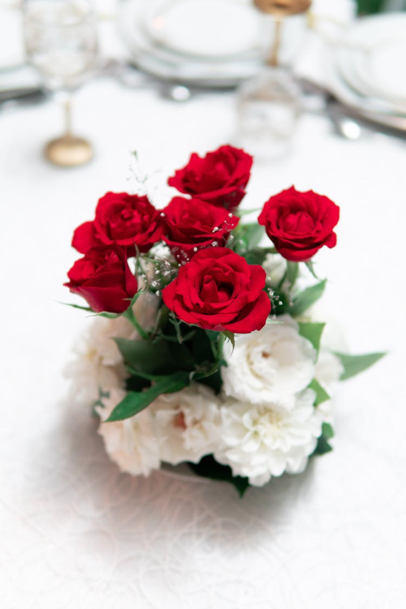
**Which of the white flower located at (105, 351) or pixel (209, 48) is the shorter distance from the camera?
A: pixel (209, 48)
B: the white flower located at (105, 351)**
B

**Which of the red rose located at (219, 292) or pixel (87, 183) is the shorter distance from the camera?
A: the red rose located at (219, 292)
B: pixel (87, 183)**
A

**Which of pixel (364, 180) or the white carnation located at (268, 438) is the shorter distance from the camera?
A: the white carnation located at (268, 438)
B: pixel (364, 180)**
A

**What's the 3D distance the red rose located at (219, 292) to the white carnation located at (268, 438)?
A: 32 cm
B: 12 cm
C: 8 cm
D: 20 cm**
B

